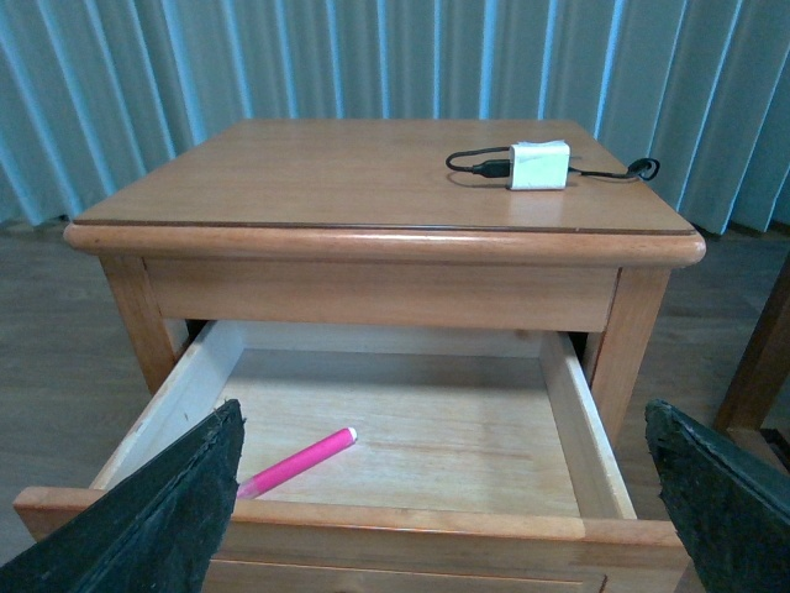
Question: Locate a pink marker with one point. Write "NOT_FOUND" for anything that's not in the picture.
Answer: 296,462

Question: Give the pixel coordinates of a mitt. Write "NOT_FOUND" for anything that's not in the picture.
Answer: NOT_FOUND

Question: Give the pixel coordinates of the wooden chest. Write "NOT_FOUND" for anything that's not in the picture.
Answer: 370,172

